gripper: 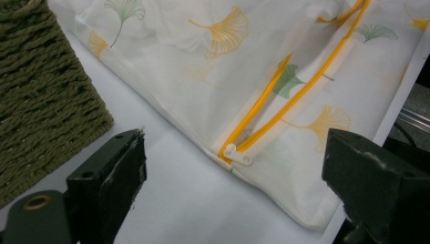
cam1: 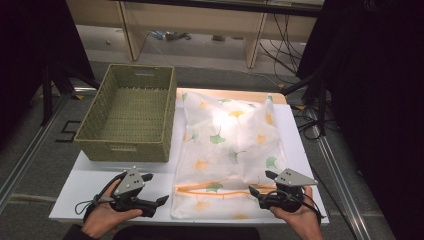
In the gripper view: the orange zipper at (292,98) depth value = 23.0 cm
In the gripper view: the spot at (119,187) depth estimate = 7.7 cm
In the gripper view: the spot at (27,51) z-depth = 13.4 cm
